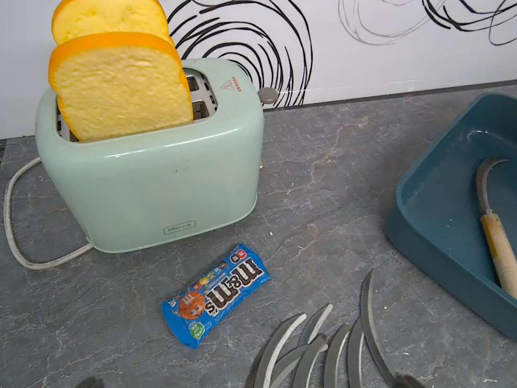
(1) Using screen coordinates where y increases downward, is the dy needed to move a cursor from the toaster to the wooden-handled sickle positive or negative?
Solution: positive
(2) Suppose I flip the picture like a mirror. Where does the toaster land relative to the wooden-handled sickle: left or right?
Solution: right
(3) To drag a selection box from the center of the toaster to the center of the wooden-handled sickle in top-origin pixel coordinates, would the y displacement be negative or positive?
Solution: positive
(4) A person stands in front of the camera, facing it. Which of their hands, left or right, is nearer to the wooden-handled sickle?
Solution: left
(5) If this picture were projected onto a screen, which side would the toaster be on for the audience in front: right or left?
Solution: left
